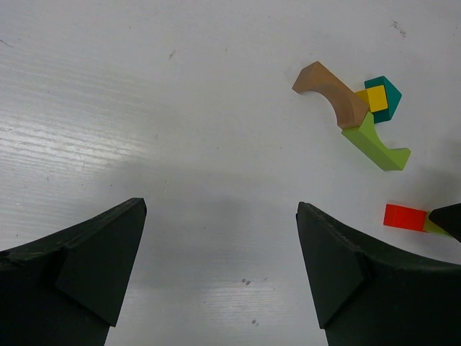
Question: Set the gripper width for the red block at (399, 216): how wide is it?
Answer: 2.3 cm

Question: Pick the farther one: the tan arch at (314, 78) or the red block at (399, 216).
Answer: The red block

